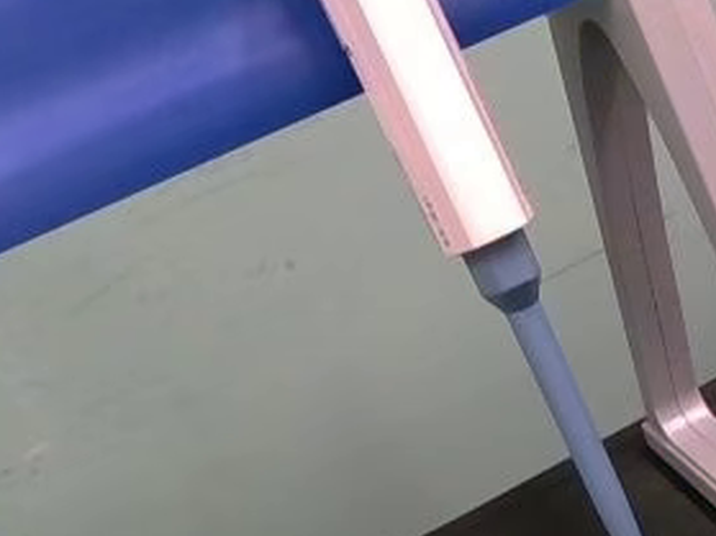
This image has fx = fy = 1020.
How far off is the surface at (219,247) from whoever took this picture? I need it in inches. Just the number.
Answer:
26.8
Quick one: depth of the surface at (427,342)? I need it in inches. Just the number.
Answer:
28.7
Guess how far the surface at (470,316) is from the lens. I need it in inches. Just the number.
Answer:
28.6
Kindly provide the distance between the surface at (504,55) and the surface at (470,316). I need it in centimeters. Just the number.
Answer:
18.3
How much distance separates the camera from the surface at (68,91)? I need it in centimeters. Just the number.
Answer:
24.9
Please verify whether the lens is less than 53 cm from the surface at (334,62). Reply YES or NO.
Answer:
YES
